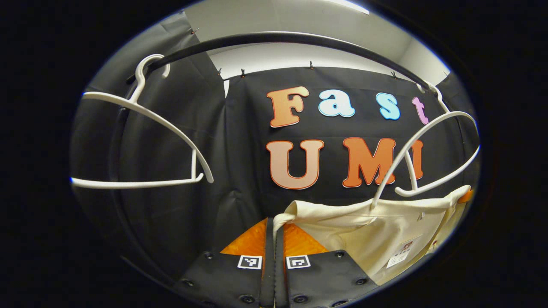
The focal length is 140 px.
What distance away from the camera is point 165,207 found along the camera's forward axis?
1.150 ft

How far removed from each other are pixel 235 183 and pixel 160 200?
0.519m

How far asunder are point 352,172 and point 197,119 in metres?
0.867

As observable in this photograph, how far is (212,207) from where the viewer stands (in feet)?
2.096

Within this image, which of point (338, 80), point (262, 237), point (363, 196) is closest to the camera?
point (262, 237)

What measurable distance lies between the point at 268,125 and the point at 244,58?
1520mm

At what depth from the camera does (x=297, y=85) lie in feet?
2.724

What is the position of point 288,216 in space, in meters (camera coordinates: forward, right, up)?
(0.125, 0.015, -0.068)

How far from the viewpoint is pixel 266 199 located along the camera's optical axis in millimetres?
813

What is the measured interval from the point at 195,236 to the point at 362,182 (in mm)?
914

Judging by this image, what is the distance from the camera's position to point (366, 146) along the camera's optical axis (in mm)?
627

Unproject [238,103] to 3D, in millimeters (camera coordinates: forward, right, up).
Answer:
(913, -257, 438)

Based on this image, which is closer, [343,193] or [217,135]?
[343,193]

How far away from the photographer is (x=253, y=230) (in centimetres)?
10.8

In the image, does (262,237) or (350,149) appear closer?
(262,237)

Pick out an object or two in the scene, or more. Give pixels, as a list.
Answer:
- small tag [402,252]
- black rail [274,39]
- cream shirt [381,233]
- white hanger [428,141]

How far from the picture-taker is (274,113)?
816 millimetres

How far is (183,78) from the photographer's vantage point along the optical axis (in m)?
0.428
